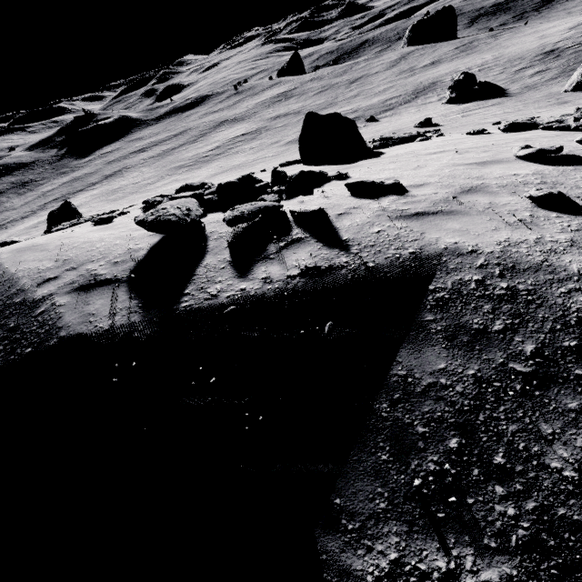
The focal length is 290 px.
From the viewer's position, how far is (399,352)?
3355 millimetres

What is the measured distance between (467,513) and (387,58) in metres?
89.6

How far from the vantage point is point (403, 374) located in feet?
10.5

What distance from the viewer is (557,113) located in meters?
17.8

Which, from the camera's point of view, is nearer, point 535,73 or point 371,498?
point 371,498

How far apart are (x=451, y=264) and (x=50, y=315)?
6189 mm

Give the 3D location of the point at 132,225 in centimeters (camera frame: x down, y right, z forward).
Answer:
(-174, -425, 779)

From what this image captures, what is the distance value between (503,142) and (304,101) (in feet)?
205

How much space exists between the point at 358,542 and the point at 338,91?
71240 mm

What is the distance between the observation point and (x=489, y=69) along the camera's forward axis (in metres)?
37.8

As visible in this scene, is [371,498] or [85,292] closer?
[371,498]

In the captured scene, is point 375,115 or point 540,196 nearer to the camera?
point 540,196

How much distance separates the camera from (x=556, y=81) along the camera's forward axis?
1073 inches

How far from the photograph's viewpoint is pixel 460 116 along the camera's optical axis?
2545cm

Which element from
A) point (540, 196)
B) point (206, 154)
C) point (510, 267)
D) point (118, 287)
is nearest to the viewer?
point (510, 267)

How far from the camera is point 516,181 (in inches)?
243

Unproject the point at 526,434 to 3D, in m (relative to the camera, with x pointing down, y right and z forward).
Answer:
(1.27, 2.09, 2.58)

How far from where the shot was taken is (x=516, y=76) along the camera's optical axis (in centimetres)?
3231

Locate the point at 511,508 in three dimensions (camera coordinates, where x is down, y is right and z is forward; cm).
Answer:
(172, 175, 230)

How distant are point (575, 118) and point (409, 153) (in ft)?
22.7

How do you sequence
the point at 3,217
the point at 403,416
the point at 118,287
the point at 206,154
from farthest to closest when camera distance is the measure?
the point at 3,217
the point at 206,154
the point at 118,287
the point at 403,416

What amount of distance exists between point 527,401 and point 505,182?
211 inches

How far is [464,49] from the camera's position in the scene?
52.0 m
